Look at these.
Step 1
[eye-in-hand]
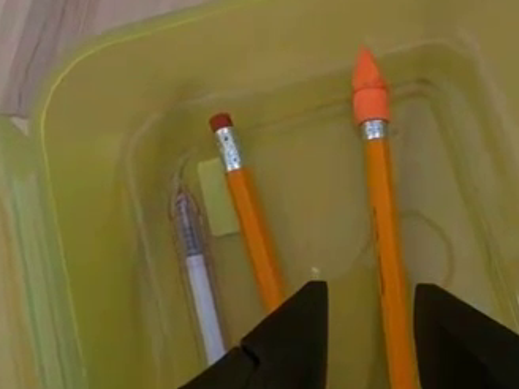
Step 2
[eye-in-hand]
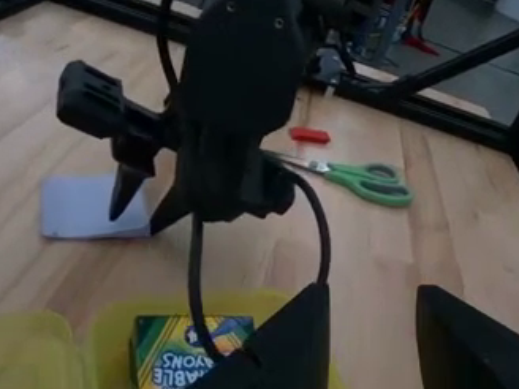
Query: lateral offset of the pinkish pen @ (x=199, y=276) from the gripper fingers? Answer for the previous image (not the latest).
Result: 2.0in left.
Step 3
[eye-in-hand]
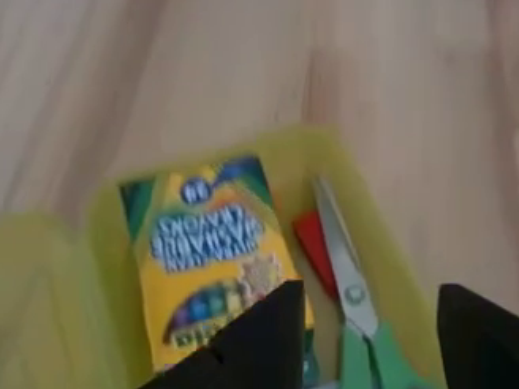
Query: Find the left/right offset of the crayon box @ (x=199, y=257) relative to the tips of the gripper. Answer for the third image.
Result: 2.9in left.
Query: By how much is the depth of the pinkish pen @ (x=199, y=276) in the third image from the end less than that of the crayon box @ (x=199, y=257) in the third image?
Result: 3.5in.
